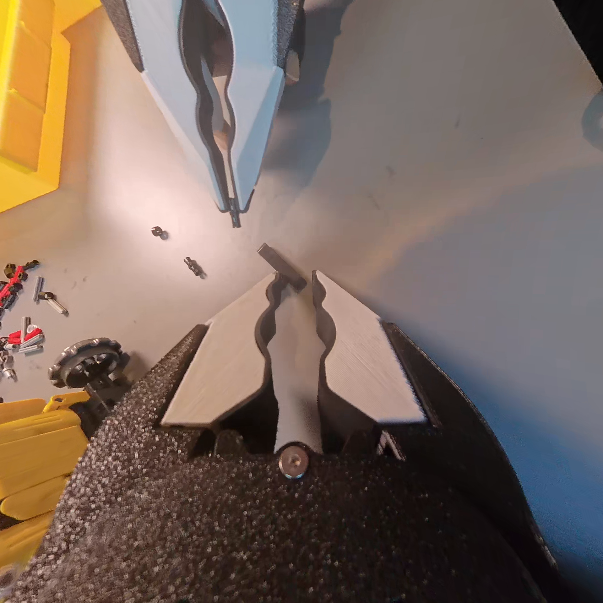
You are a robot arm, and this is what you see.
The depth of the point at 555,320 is 11.6 cm.
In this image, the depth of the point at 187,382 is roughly 7.3 cm.
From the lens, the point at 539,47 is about 13.7 cm away.
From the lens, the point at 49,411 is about 13.7 cm away.
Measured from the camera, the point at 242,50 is 10.7 cm away.
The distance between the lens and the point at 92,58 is 26.8 cm.
